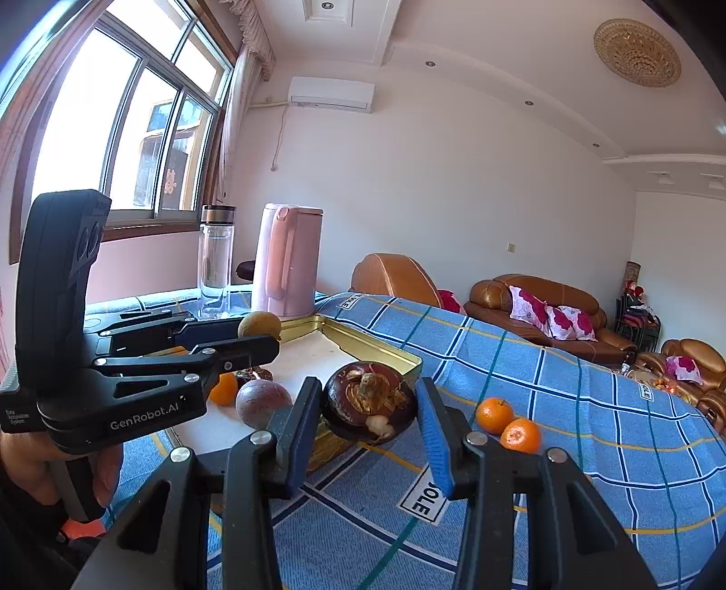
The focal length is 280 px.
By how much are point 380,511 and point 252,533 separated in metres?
0.17

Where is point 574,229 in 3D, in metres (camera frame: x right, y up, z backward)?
(2.586, 1.034, -2.641)

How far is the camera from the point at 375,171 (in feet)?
7.79

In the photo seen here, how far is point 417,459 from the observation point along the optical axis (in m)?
0.23

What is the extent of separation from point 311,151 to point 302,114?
16.70 inches

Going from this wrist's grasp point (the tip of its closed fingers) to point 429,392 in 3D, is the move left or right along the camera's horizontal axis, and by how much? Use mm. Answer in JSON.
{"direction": "right", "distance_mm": 23}

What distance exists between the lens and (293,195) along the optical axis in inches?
93.90

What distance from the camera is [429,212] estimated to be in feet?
8.26

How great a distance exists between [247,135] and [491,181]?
2.50m

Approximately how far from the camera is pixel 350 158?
2.31 meters

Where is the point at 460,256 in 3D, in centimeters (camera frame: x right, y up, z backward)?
(95.2, 56.8, -265.9)

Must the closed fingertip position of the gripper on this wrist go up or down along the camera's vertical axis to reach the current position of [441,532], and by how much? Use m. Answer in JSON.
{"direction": "down", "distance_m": 0.128}

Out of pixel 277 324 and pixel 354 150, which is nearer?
pixel 277 324

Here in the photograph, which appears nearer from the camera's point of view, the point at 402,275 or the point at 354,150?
the point at 402,275

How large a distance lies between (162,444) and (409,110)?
297.3 centimetres

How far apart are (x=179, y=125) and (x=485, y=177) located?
283.2cm

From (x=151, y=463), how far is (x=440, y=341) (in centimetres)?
44.5

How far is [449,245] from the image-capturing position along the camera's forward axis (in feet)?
8.61

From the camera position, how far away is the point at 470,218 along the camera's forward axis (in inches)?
100.69

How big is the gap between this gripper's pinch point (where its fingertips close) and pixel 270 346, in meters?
0.07

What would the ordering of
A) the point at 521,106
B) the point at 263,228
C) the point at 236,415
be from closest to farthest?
1. the point at 236,415
2. the point at 263,228
3. the point at 521,106

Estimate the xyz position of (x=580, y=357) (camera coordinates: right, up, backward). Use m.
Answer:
(1.947, -0.408, -1.965)

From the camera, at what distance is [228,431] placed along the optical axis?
0.22 meters

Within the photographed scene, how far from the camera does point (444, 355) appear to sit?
440 millimetres

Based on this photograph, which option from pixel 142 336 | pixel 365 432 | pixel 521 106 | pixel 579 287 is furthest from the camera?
pixel 579 287

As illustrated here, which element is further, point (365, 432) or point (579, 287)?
point (579, 287)

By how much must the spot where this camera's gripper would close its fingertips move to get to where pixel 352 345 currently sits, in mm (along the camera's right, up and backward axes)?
(-22, -12, -286)
